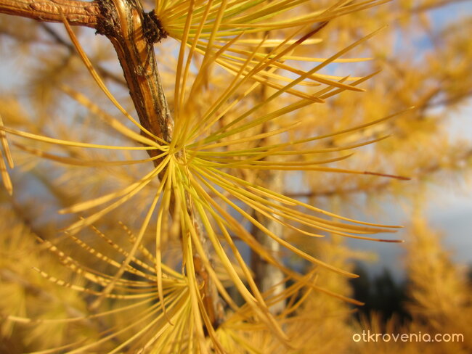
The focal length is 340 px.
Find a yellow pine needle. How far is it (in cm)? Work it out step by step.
Location: (284, 197)
Endpoints: (195, 168), (397, 228)
Size in the image = sqrt((397 - 195)^2 + (228 - 168)^2) = 211 px
Real size ≈ 2.8 cm
Distance = focal length * real size / size in the image = 340 * 2.8 / 211 = 4.5 cm
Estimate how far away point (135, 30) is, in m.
0.041
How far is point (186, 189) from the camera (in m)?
0.043
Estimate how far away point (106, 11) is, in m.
0.038
